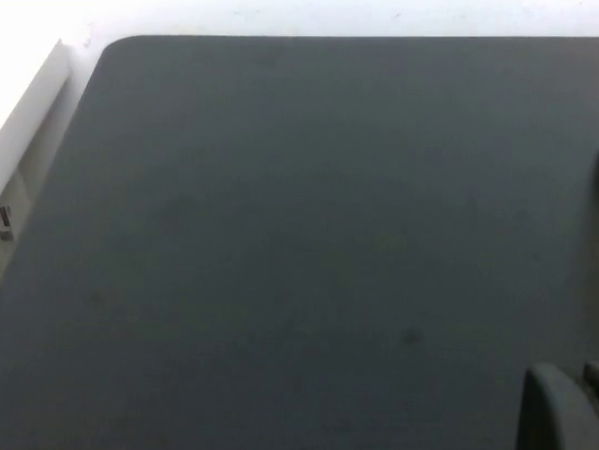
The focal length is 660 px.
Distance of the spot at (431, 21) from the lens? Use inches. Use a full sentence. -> The estimated depth of the spot at (431, 21) from the camera is 22.8 in.
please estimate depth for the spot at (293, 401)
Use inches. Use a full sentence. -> The spot at (293, 401) sits 11.4 in from the camera.
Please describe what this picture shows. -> A large, mostly bare dark grey surface with a rounded corner fills the view, with bright white areas behind it and part of a dark gripper-like object at the lower right.
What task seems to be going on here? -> Unclear; no object is being handled
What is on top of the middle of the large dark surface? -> Nothing, apart from faint marks
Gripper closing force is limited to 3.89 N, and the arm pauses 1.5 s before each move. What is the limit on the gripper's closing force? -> 3.89 N
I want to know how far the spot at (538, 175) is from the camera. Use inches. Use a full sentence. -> In camera coordinates, the spot at (538, 175) has a depth of 16.4 in.
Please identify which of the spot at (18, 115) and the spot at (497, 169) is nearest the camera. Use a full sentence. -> Of the spot at (18, 115) and the spot at (497, 169), the one in front from the camera's view is the spot at (497, 169).
